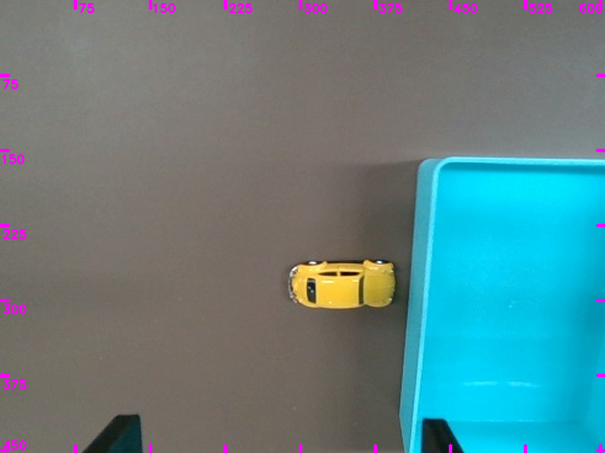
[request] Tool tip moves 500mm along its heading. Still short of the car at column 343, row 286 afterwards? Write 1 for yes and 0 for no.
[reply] 0
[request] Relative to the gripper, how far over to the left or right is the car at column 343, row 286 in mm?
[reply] right 39
